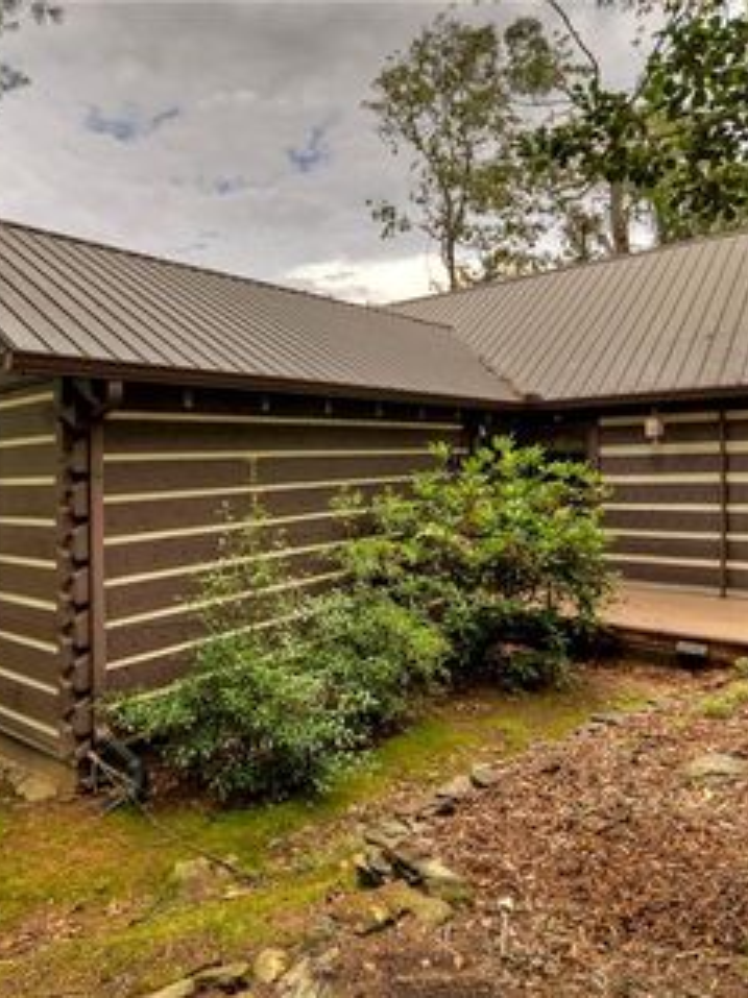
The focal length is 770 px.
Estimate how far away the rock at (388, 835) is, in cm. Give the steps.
Edge pixels: (362, 833), (414, 833)
True size ≈ 23.2 cm
Size in pixels = 414 − 362 = 52 px
Distance from the camera = focal length × true size / size in pixels = 770 × 23.2 / 52 = 343.5 cm
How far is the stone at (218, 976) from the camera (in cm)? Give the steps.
Edge pixels: (194, 982), (252, 975)
True size ≈ 19.1 cm
Size in pixels = √((252 − 194)² + (982 − 975)²) = 58 px
Distance from the camera = focal length × true size / size in pixels = 770 × 19.1 / 58 = 253.6 cm
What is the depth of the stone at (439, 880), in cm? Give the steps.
Edge pixels: (416, 861), (464, 901)
True size ≈ 23.6 cm
Size in pixels = √((464 − 416)² + (901 − 861)²) = 62 px
Distance from the camera = focal length × true size / size in pixels = 770 × 23.6 / 62 = 293.1 cm
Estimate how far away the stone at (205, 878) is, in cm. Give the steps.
Edge pixels: (170, 878), (232, 878)
True size ≈ 33.2 cm
Size in pixels = 232 − 170 = 62 px
Distance from the camera = focal length × true size / size in pixels = 770 × 33.2 / 62 = 412.3 cm
